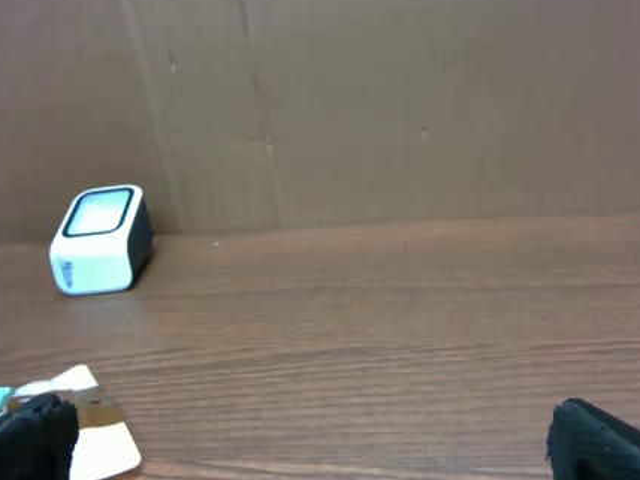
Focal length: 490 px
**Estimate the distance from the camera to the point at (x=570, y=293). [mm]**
437

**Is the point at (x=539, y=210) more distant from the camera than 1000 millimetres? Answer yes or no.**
no

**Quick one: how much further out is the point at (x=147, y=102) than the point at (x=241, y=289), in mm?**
89

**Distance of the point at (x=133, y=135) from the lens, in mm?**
632

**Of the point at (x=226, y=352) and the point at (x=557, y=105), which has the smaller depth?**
point at (x=226, y=352)

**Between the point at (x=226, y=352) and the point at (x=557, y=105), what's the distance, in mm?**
441

